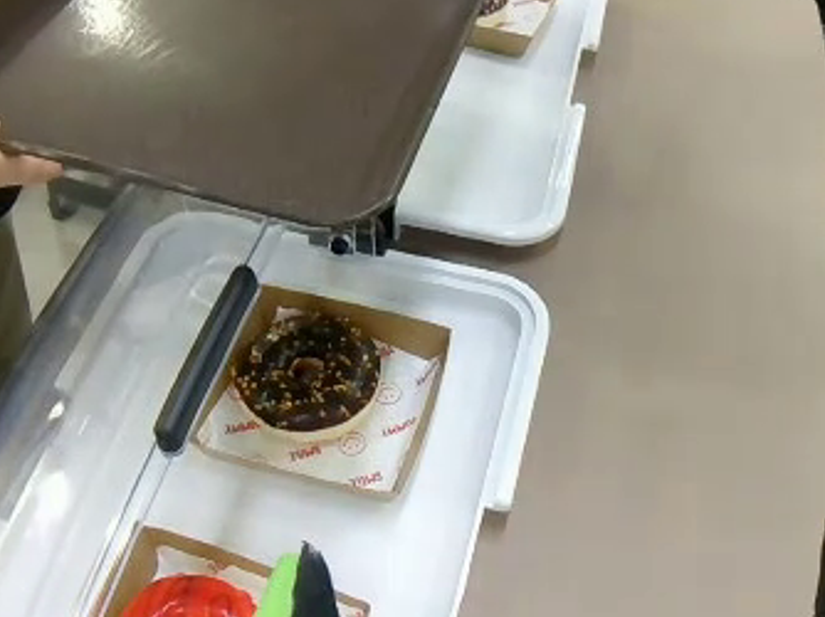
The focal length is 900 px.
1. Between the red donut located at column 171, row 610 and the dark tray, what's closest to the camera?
The red donut.
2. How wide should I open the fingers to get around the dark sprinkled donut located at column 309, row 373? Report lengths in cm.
~9.4 centimetres.
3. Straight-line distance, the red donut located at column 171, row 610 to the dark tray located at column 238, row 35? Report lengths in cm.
~33.5 centimetres.
